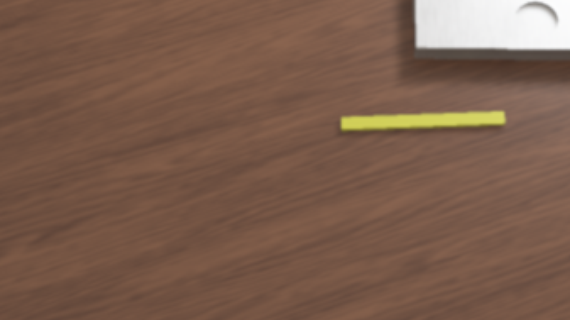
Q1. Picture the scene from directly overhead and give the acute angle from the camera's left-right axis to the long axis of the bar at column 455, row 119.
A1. 1°

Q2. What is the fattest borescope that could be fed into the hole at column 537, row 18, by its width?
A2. 1.3 inches

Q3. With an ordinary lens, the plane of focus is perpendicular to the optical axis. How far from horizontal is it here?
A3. 26°

